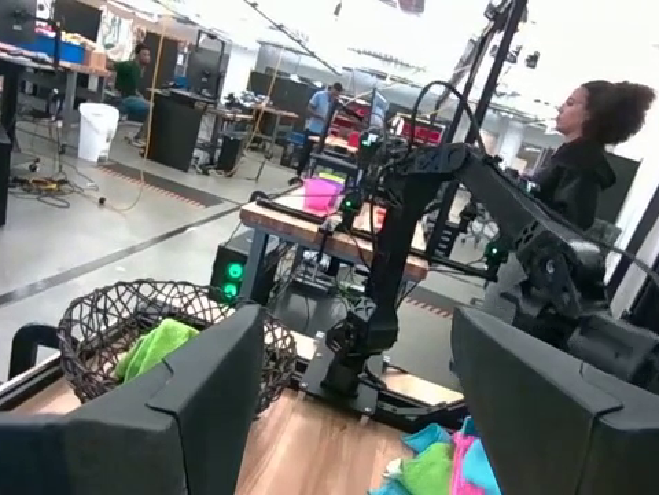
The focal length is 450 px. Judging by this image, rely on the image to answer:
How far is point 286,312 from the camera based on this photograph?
101.16 inches

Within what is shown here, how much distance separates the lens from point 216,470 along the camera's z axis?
7.2 cm

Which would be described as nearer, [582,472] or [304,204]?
[582,472]

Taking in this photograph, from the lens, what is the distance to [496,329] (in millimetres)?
92

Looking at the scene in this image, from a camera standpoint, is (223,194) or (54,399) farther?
(223,194)

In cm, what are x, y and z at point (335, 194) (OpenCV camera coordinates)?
(2.9, -25.7, 217.6)

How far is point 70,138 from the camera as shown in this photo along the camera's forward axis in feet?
16.228

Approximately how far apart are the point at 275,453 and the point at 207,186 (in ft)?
16.845

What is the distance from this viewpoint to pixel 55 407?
1.811 ft

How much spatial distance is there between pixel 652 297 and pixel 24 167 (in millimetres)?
4552

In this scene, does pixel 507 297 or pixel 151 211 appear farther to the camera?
pixel 151 211

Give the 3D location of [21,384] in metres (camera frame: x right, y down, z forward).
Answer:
(-0.392, 0.174, 0.552)

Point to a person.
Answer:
[588, 139]

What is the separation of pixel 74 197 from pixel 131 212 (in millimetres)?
489

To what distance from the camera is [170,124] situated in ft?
18.070

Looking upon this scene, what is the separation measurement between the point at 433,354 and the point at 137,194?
325.8 centimetres

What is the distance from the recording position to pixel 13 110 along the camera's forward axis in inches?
139.52

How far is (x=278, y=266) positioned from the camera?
267.2 cm
